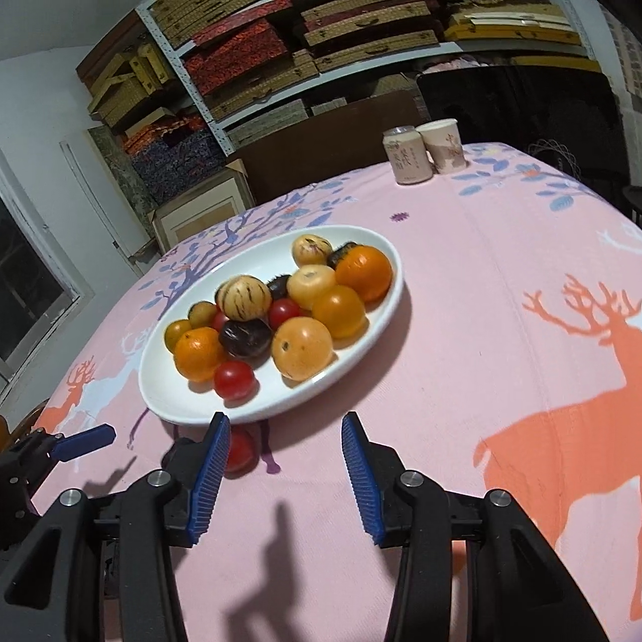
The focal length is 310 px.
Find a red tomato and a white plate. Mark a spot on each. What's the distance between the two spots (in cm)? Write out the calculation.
Red tomato: at (283, 309), depth ≈ 24.3 cm
White plate: at (166, 393), depth ≈ 25.4 cm
Offset in the image plane ≈ 12.5 cm
Depth offset = 25.4 − 24.3 = 1.1 cm
Distance = √(offset in the image plane² + depth offset²) = √(12.5² + 1.1²) = 12.5 cm
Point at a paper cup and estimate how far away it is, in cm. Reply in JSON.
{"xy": [442, 139], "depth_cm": 35.6}
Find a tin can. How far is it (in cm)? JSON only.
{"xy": [403, 143], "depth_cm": 37.4}
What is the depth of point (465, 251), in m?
0.245
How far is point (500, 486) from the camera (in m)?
0.110
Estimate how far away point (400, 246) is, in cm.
29.9
